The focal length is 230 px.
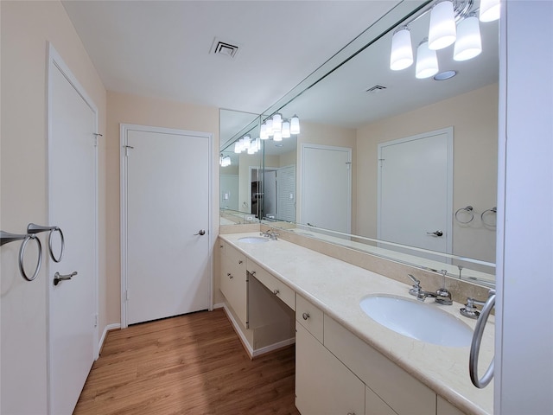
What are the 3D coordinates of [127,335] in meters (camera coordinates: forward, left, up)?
(2.31, 1.47, -1.27)

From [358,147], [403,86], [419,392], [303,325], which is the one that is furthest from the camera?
[358,147]

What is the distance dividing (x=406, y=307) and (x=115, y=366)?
7.32 ft

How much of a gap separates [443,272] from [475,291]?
14 centimetres

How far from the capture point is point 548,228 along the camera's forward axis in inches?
13.3

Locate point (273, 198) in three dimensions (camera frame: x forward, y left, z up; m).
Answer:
(2.87, 0.04, 0.11)

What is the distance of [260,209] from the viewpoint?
310cm

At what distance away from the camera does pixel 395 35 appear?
1.35 meters

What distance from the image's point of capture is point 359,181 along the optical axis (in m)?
1.73

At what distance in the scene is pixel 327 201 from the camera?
207 cm

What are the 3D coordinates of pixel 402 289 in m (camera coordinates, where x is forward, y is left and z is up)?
(1.22, -0.65, -0.42)

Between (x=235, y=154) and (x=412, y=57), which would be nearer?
(x=412, y=57)

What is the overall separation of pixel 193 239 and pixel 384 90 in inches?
91.6

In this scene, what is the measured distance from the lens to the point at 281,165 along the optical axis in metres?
2.72

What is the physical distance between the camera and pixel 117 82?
2168 mm

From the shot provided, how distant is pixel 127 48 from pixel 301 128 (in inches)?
59.6

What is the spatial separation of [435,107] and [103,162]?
106 inches

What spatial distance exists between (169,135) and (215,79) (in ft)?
2.76

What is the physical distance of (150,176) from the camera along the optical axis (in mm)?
2500

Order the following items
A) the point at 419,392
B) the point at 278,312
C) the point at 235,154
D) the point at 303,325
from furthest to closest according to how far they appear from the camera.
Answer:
the point at 235,154, the point at 278,312, the point at 303,325, the point at 419,392

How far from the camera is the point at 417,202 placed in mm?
1368

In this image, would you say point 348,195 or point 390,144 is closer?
point 390,144
